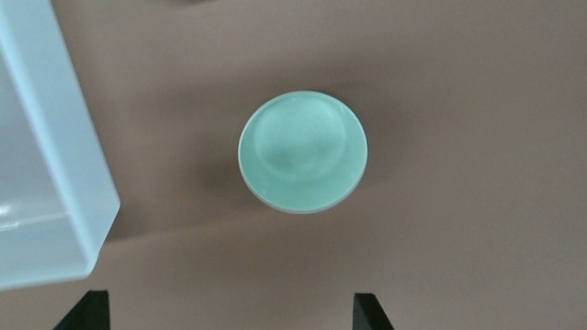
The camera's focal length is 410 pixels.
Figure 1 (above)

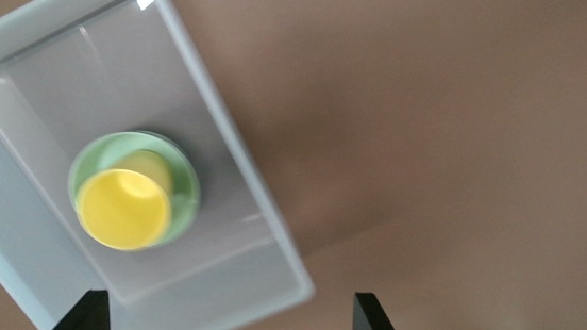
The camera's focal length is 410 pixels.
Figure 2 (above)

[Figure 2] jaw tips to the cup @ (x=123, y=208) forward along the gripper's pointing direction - 19 centimeters
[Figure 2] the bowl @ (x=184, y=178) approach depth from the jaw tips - 24 centimeters
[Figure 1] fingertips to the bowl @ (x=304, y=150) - 6 centimeters right, 3 centimeters up, 27 centimeters forward
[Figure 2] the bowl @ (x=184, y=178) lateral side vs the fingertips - left
